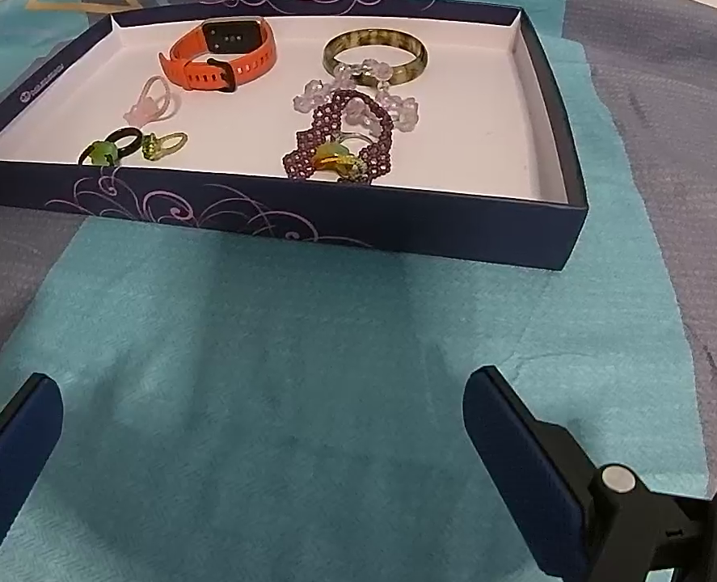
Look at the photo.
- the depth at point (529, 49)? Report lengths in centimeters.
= 24.5
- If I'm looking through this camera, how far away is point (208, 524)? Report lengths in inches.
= 4.8
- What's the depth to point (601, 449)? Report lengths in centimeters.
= 13.3
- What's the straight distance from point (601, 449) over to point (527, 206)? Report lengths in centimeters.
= 8.0
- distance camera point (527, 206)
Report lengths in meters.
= 0.154
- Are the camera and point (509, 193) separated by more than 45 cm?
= no
